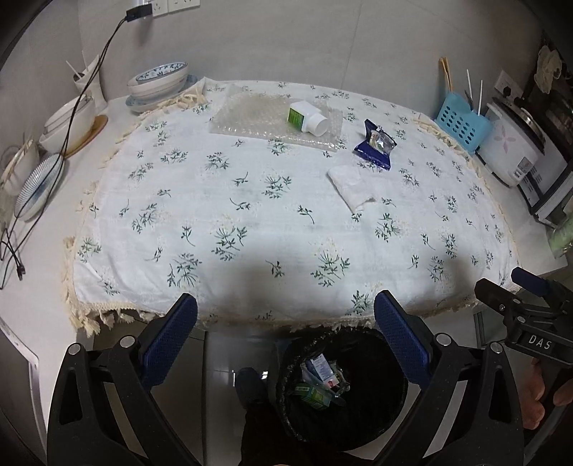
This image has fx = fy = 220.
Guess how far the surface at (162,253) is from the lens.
222 mm or so.
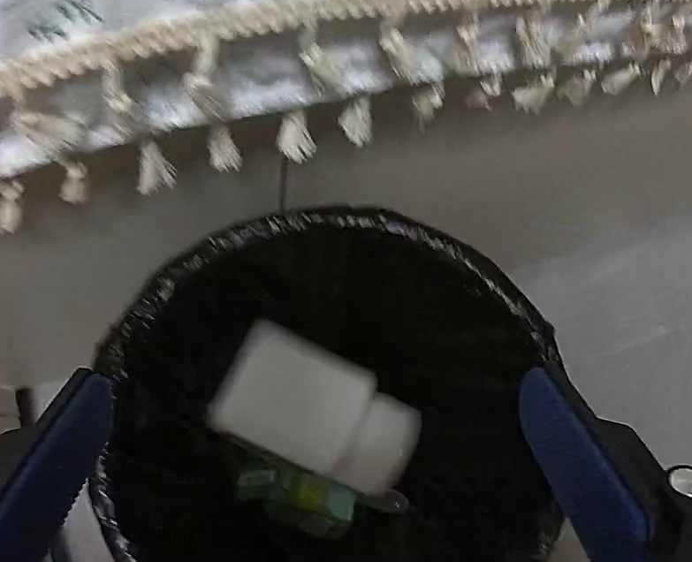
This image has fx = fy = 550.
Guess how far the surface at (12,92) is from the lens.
129 mm or so.
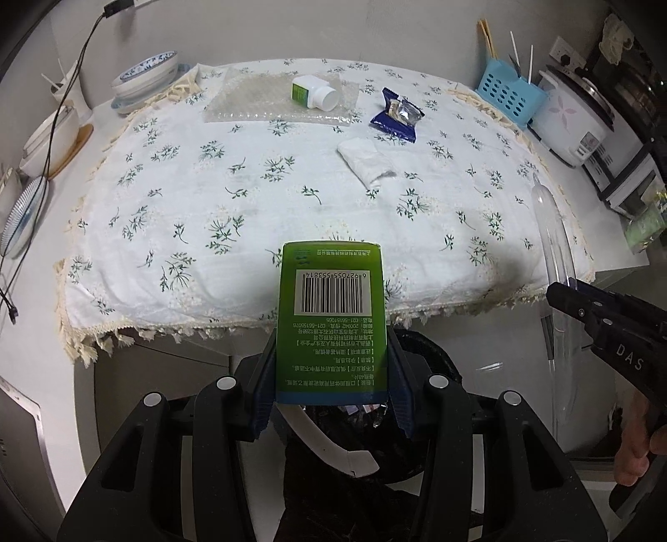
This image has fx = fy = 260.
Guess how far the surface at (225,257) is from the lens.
224 mm or so.
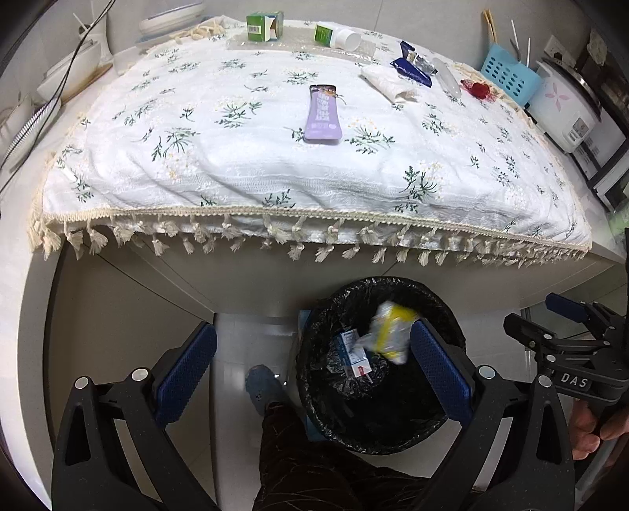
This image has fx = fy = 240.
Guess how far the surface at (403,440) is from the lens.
269 mm or so.
